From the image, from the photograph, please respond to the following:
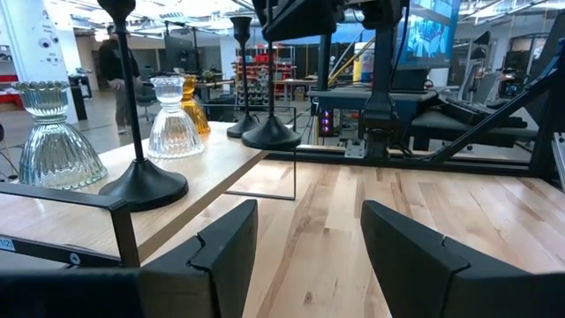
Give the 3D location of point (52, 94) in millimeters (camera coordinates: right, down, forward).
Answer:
(-207, -59, 252)

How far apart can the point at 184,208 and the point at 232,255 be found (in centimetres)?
17.7

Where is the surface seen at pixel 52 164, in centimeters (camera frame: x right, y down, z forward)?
(-22.0, 0.3, 26.8)

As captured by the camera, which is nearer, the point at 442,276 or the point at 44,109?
the point at 442,276

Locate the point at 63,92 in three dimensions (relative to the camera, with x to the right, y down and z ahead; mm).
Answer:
(-201, -63, 256)

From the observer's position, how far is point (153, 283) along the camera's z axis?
0.127 ft

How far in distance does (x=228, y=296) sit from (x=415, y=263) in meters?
0.047

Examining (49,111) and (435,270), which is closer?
(435,270)

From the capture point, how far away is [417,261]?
0.070 metres

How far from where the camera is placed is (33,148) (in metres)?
0.266

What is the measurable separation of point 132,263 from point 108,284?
0.164 m

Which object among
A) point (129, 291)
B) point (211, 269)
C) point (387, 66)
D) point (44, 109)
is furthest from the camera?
point (387, 66)

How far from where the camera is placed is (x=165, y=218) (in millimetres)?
219

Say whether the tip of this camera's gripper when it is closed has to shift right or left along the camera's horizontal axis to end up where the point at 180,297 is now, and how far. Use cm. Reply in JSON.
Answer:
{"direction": "left", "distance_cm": 2.7}

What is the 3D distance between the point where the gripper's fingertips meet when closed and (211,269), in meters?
0.056

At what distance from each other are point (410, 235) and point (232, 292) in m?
0.049

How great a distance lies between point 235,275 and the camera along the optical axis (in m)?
0.077

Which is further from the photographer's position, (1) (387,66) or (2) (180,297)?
(1) (387,66)

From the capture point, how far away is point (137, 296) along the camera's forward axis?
0.117 ft

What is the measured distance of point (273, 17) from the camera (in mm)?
296

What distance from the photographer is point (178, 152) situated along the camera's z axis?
0.355 meters

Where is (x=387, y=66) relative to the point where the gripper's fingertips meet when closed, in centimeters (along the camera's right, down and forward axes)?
(22.2, -23.3, 53.2)

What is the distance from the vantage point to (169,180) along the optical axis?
10.14 inches

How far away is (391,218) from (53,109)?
1.000 feet

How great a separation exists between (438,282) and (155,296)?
5.7 centimetres

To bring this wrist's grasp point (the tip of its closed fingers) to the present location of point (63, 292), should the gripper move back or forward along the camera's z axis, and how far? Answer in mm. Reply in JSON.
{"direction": "back", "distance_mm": 74}

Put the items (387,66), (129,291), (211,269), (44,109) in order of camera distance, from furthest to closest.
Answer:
(387,66), (44,109), (211,269), (129,291)
